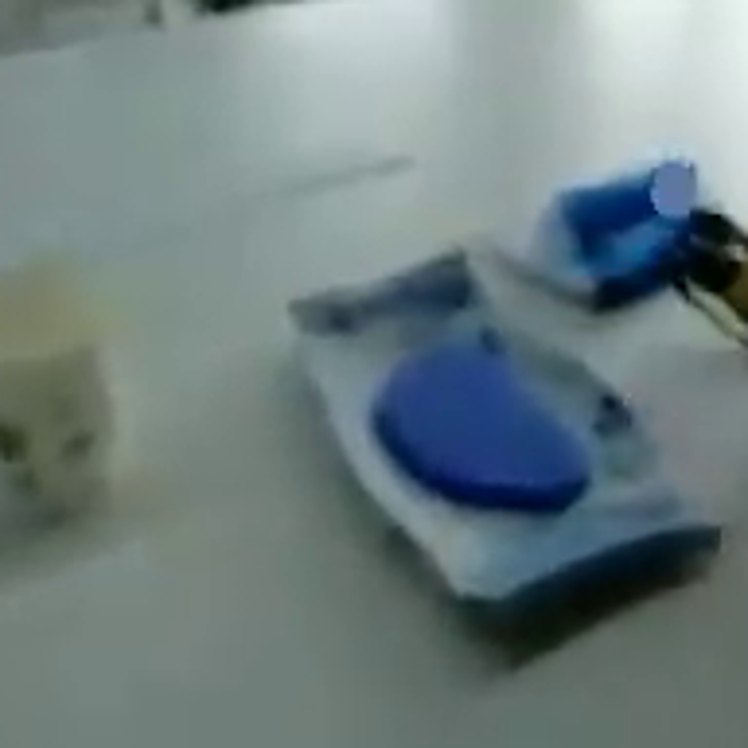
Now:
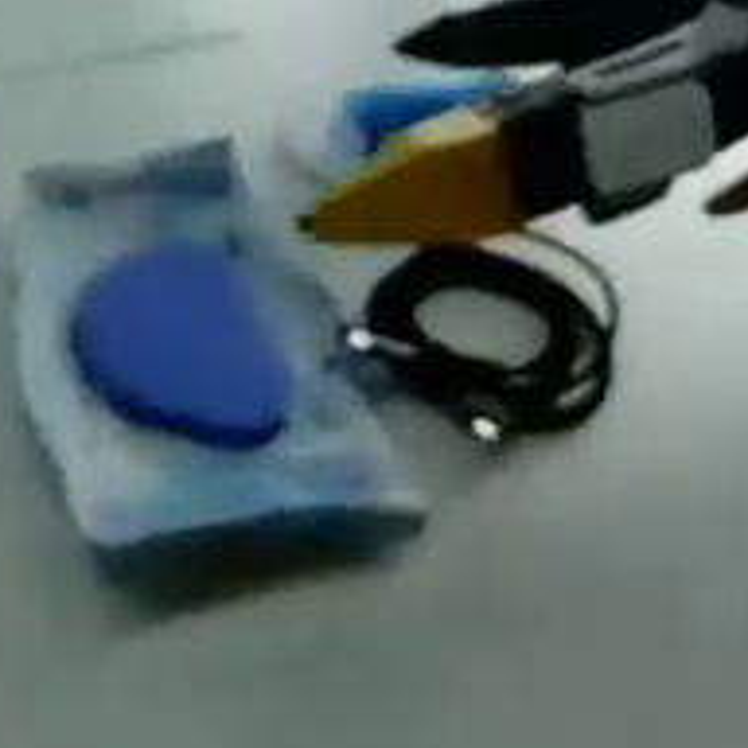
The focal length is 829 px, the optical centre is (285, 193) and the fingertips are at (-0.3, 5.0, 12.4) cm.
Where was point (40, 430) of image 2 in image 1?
[392, 518]
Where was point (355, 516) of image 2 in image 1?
[678, 541]
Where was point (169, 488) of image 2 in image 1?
[516, 547]
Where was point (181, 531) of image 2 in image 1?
[542, 578]
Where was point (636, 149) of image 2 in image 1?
out of view
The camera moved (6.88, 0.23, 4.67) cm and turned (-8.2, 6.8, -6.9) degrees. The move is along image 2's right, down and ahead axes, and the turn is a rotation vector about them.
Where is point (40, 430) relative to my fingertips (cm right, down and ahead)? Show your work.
Match in image 1: (392, 518)
Lens distortion: too large to triangulate
Depth by eye ≈ 24.0 cm
Right of the camera ≈ -7.5 cm
Down from the camera ≈ 7.3 cm
From the fingertips = (right, down, depth) − fingertips = (-7.5, 7.3, 24.0) − (-0.3, 5.0, 12.4) = (-7.2, 2.3, 11.6) cm
Between the fingers? no
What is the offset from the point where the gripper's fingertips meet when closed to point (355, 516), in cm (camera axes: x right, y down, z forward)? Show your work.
Match in image 1: (678, 541)
Lens distortion: too large to triangulate
Depth by eye ≈ 22.9 cm
Right of the camera ≈ 2.0 cm
Down from the camera ≈ 9.5 cm
From the fingertips = (right, down, depth) − fingertips = (2.0, 9.5, 22.9) − (-0.3, 5.0, 12.4) = (2.3, 4.5, 10.5) cm
Between the fingers? no
